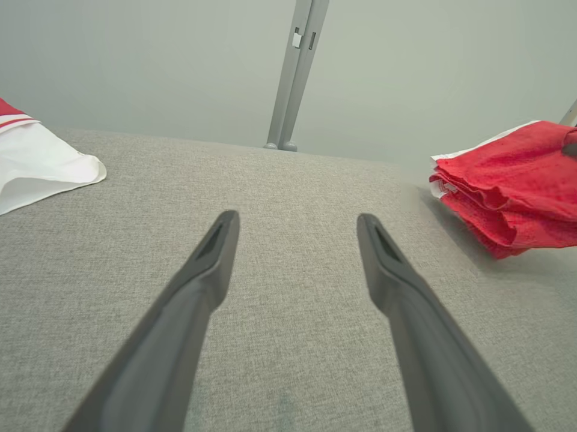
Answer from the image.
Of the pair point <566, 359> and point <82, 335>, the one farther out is point <566, 359>.
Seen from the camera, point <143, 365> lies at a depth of 5.6 cm.
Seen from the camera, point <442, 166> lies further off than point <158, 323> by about 28.7 cm.
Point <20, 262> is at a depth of 17.4 cm.
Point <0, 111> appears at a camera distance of 26.1 cm.
